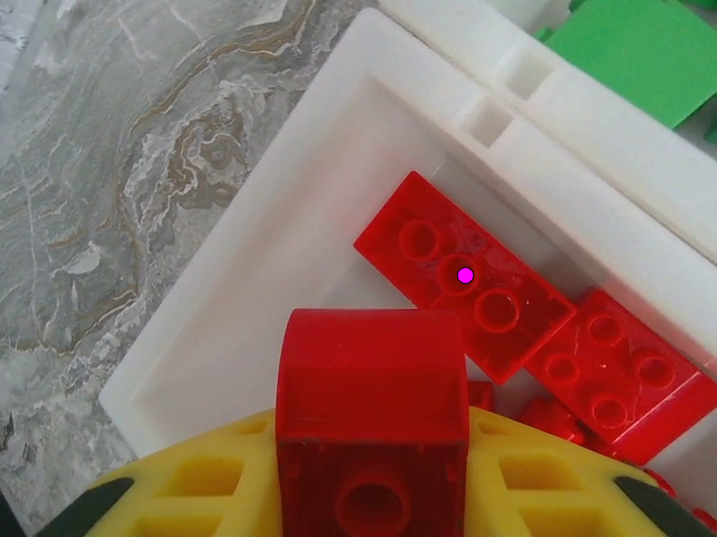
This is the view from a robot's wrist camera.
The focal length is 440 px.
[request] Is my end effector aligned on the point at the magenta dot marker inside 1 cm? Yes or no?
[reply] no
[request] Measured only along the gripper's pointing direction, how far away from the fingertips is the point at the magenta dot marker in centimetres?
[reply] 5.1 cm
